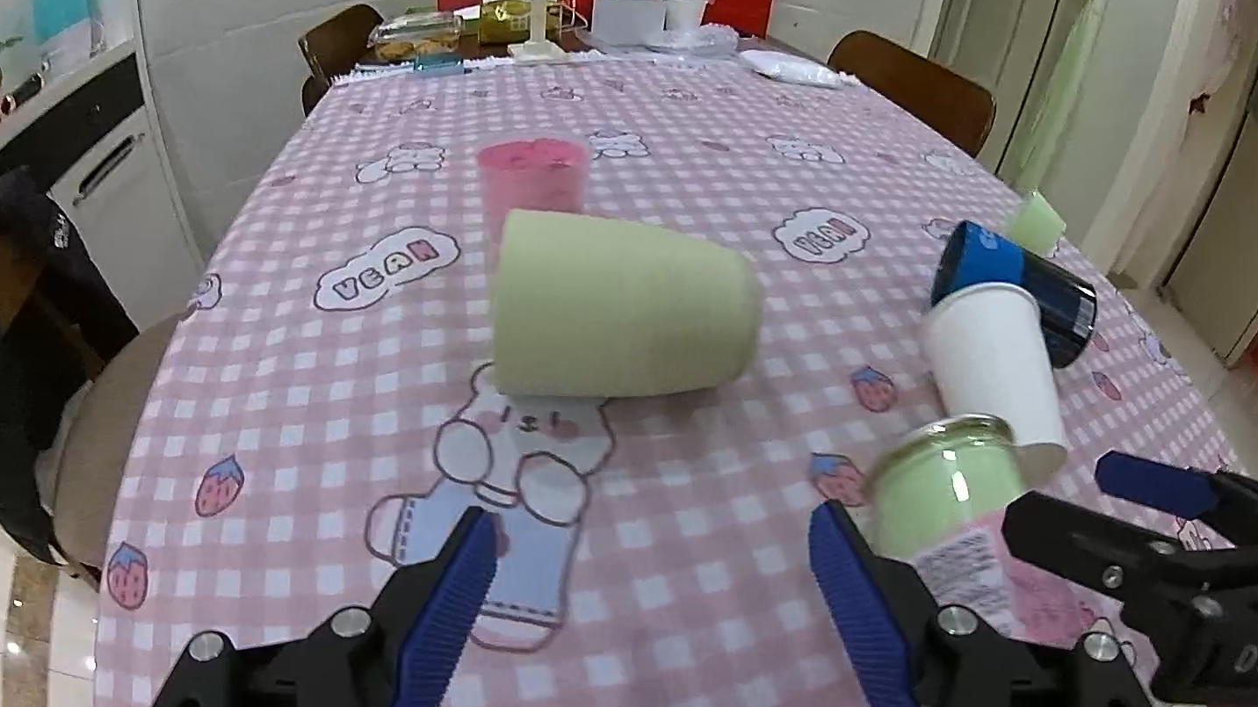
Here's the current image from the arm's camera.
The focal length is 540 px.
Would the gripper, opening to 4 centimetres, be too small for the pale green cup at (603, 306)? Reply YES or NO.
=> YES
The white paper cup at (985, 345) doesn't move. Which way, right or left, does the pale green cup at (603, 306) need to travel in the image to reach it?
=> Right
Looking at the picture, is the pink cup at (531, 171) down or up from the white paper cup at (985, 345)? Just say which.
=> Up
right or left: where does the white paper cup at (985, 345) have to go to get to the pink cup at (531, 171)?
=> Left
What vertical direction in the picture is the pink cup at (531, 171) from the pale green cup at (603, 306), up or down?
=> Up
